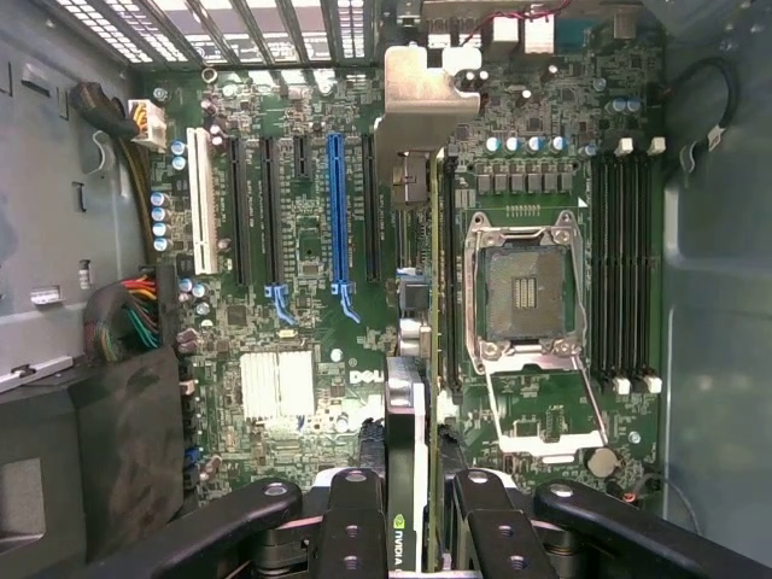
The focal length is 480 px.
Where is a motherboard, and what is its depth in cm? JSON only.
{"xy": [293, 247], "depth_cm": 30.0}
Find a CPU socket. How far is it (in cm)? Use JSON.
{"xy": [524, 272], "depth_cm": 30.4}
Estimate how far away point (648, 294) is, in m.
0.305
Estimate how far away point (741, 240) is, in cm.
24.6
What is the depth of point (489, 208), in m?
0.301
